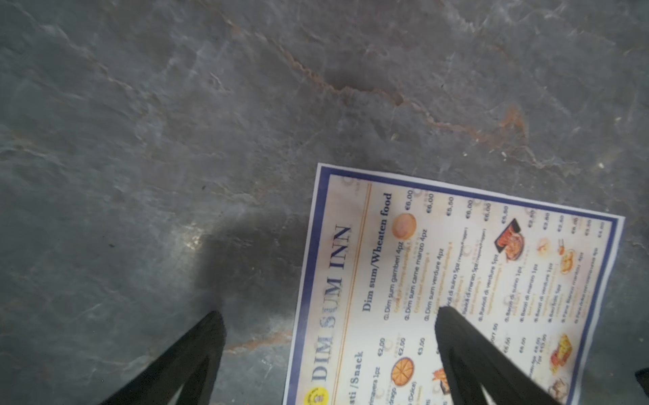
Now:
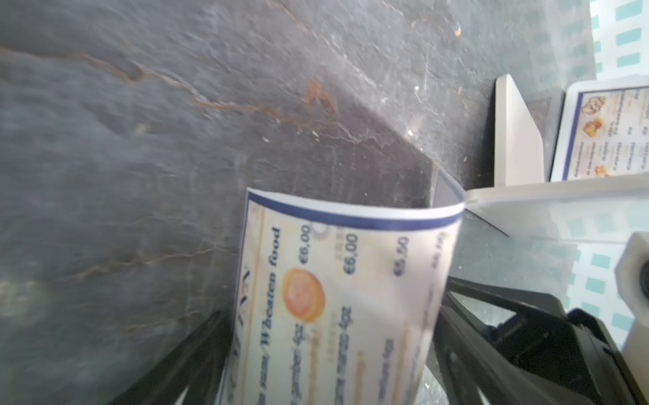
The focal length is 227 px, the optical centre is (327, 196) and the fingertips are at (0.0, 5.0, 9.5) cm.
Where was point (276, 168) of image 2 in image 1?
[466, 178]
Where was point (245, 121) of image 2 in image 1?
[454, 138]
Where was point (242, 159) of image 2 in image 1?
[445, 167]
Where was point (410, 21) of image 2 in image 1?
[623, 50]
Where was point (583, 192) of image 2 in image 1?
out of view
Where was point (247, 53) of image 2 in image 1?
[466, 86]
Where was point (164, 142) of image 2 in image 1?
[403, 148]
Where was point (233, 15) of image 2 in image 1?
[463, 59]
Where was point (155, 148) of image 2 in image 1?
[398, 151]
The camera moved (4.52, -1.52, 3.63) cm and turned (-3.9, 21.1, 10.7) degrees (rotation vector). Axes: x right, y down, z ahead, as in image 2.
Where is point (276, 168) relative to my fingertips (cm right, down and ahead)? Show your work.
In image 1: (466, 178)
Lens distortion: small
With the camera's turn undone = (466, 178) rotated by (3.9, -21.1, -10.7) degrees = (364, 150)
Parallax in x = 364 - 276 = 88 px
Pixels from centre = 364 - 327 = 37 px
Depth = (focal length * move right - pixels from centre * move ahead) / parallax = (227 * 4.52 - 37 * 3.63) / 88 = (1026.04 - 134.31) / 88 = 891.73 / 88 = 10.1 cm
Right of the camera = (x - centre x) * depth / focal length = (276 - 327) * 10.1 / 227 = -2.3 cm
Down from the camera = (y - centre y) * depth / focal length = (168 - 196) * 10.1 / 227 = -1.2 cm
From the fingertips = (right, down, depth) - fingertips = (-2.3, -1.2, 10.1) - (0.0, 5.0, 9.5) = (-2.3, -6.2, 0.6) cm
Is that point where the fingertips would close? no
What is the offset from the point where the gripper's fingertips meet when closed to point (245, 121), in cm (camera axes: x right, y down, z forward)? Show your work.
In image 1: (454, 138)
Lens distortion: small
With the camera's turn undone = (454, 138) rotated by (3.9, -21.1, -10.7) degrees = (349, 115)
Parallax in x = 349 - 245 = 104 px
Pixels from centre = 349 - 327 = 22 px
Depth = (focal length * move right - pixels from centre * move ahead) / parallax = (227 * 4.52 - 22 * 3.63) / 104 = (1026.04 - 79.86) / 104 = 946.18 / 104 = 9.1 cm
Right of the camera ~ -3.3 cm
Down from the camera ~ -2.8 cm
From the fingertips = (right, down, depth) - fingertips = (-3.3, -2.8, 9.1) - (0.0, 5.0, 9.5) = (-3.3, -7.8, -0.4) cm
Is that point where the fingertips would close? no
